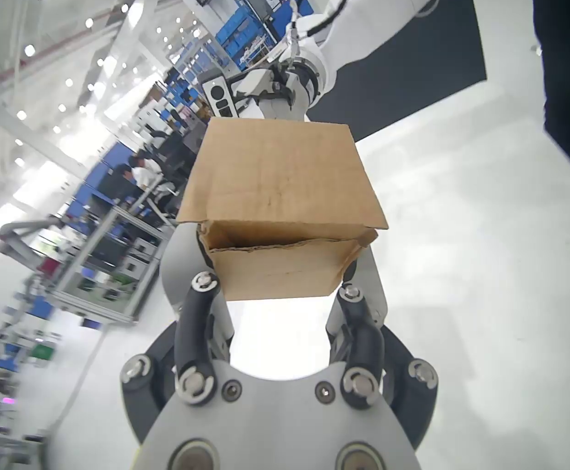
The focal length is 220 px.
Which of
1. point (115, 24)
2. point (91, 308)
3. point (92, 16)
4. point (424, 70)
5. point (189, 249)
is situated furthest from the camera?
point (115, 24)

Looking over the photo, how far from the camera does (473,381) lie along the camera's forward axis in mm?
228

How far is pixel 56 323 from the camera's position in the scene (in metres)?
5.242

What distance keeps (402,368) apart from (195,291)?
80 millimetres

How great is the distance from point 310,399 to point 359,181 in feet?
0.292

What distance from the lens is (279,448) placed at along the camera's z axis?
0.051 metres

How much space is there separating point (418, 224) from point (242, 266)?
36.2 cm

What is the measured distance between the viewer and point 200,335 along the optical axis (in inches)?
2.82

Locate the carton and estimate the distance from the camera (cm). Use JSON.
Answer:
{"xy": [276, 185], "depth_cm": 9.8}

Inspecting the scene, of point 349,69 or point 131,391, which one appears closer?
point 131,391

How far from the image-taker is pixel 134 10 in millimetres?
4832

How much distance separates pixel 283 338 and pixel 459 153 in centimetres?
46.7

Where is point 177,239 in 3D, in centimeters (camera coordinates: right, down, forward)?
(-4.8, 0.2, 9.7)

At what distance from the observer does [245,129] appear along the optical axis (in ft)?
0.405

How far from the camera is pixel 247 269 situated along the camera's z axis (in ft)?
0.353

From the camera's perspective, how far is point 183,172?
3941mm

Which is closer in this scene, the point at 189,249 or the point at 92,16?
the point at 189,249

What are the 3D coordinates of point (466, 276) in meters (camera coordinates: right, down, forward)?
(0.242, 0.055, 0.288)
